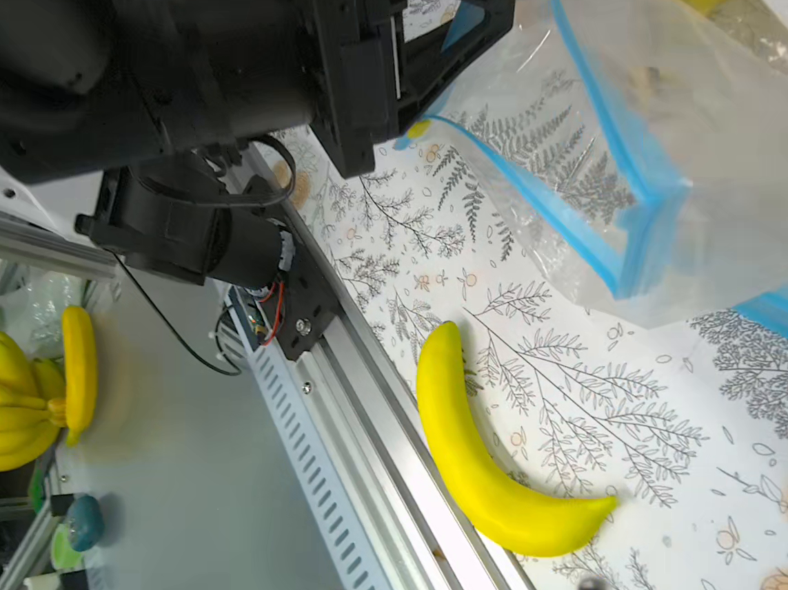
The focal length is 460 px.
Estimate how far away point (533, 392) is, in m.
0.284
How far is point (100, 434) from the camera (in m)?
0.598
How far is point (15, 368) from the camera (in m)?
0.585
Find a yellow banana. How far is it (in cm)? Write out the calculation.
Location: (80, 340)
Endpoints: (77, 307), (82, 431)
Size in pixels = sqrt((82 - 77)**2 + (431 - 307)**2) = 124 px
Physical size ~ 15.8 cm
Distance = focal length * physical size / size in pixels = 460 * 15.8 / 124 = 58.6 cm
